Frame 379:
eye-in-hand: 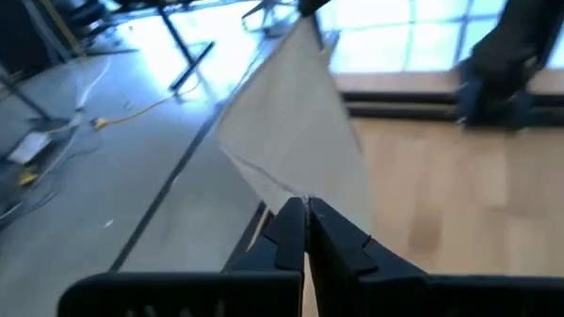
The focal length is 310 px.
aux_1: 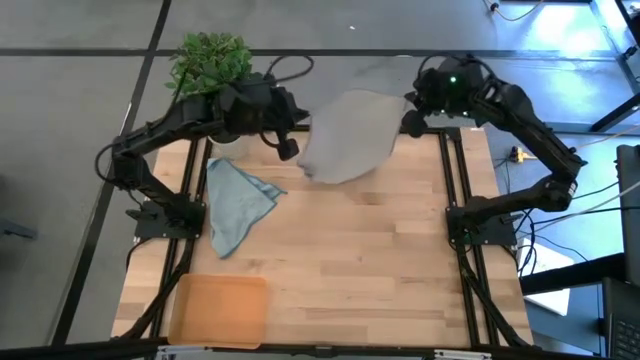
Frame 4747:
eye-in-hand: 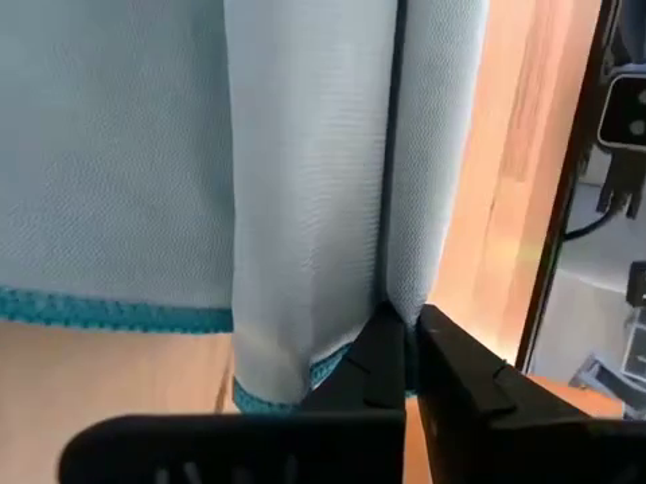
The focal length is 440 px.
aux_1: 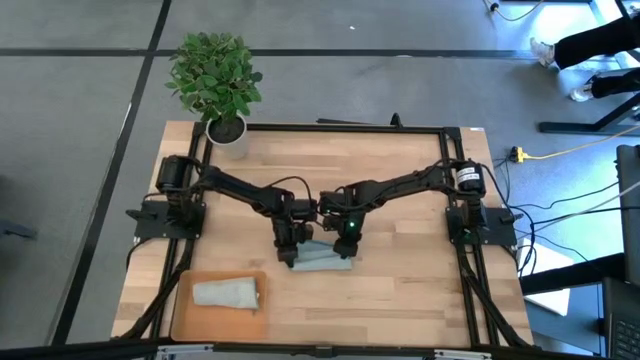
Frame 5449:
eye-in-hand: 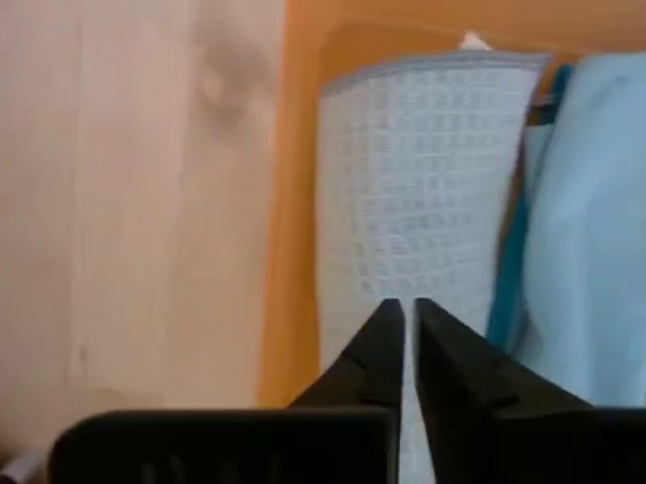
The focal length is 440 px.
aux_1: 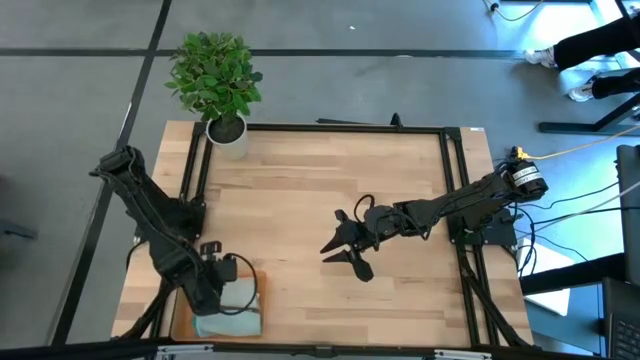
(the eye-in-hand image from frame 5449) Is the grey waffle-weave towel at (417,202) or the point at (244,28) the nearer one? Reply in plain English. The grey waffle-weave towel at (417,202) and the point at (244,28) differ in depth, and the closer of them is the grey waffle-weave towel at (417,202).
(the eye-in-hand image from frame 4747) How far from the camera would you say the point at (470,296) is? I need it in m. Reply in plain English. The range from the camera to the point at (470,296) is 0.22 metres.
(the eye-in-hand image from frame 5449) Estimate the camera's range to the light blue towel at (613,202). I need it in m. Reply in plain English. The light blue towel at (613,202) has a depth from the camera of 0.16 metres.
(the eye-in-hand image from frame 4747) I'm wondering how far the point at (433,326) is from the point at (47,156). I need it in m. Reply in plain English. The real-world distance between the point at (47,156) and the point at (433,326) is approximately 0.08 metres.
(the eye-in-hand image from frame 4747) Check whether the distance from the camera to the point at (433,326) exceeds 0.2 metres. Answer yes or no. No.
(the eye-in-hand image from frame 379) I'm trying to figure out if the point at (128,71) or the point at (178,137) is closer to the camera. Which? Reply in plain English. Between the point at (128,71) and the point at (178,137), the lens is nearest to the point at (178,137).
